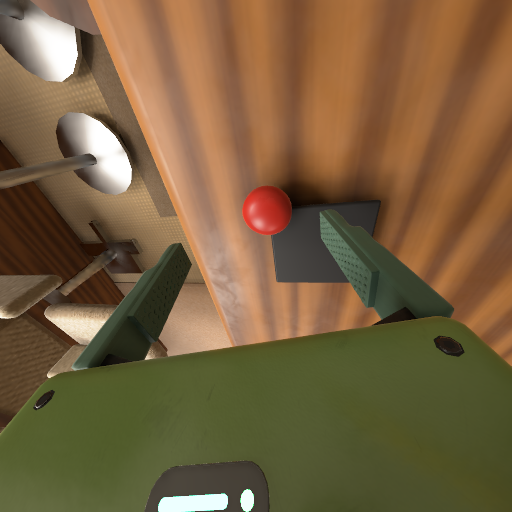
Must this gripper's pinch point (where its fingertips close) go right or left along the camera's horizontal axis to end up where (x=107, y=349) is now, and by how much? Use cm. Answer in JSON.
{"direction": "left", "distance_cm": 5.5}

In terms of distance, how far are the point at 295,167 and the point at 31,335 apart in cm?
161.0

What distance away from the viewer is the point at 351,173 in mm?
165

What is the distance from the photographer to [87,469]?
0.113 feet

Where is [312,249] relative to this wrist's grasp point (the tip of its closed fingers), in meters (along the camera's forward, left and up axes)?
(0.048, -0.062, -0.005)

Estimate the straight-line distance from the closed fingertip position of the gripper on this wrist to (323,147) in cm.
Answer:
9.8

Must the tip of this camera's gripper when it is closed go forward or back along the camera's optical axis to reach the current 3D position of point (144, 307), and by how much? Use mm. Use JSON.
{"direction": "back", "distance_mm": 50}

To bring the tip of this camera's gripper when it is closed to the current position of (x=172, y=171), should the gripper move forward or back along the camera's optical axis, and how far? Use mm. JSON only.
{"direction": "forward", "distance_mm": 43}

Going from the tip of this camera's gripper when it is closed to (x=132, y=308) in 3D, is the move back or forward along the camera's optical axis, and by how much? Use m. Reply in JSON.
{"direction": "back", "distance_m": 0.054}

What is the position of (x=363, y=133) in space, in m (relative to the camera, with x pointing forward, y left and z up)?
(0.147, -0.083, 0.095)

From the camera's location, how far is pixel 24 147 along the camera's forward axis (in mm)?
1019

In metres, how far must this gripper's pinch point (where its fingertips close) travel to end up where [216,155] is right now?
0.090

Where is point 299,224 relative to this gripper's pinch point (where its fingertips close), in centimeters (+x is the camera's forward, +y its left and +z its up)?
(3.4, -4.5, 1.8)

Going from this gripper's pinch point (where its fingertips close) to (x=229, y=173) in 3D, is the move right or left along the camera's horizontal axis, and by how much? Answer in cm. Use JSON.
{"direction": "left", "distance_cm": 2.1}

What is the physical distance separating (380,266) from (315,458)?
0.068 meters

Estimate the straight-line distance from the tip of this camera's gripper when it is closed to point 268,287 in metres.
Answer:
0.134

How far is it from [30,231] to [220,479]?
171.0 cm

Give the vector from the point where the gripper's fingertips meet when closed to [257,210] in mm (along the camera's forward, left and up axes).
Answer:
(14, -5, 26)

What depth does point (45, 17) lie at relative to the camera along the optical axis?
0.641 metres

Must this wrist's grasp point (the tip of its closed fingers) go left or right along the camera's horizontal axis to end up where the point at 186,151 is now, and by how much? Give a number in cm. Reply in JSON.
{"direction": "left", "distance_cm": 6.0}
